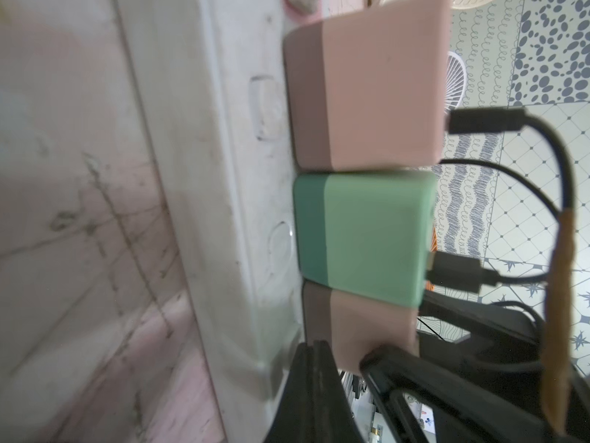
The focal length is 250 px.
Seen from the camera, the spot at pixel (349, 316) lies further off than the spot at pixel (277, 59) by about 1.0 inches.
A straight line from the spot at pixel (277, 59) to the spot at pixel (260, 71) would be 0.4 inches long.
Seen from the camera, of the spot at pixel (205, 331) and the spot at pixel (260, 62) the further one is the spot at pixel (205, 331).
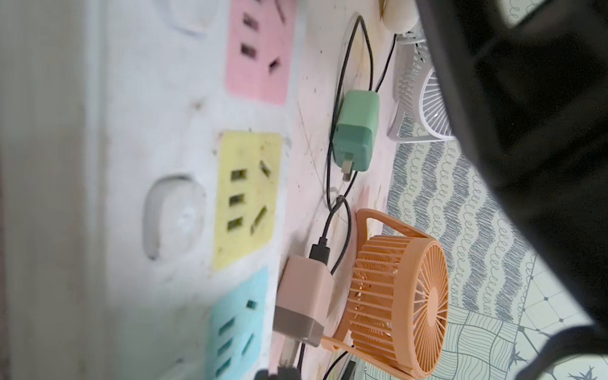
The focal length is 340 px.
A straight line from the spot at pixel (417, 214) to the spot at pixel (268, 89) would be 27.0 inches long.
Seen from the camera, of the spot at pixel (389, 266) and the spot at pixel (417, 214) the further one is the spot at pixel (417, 214).
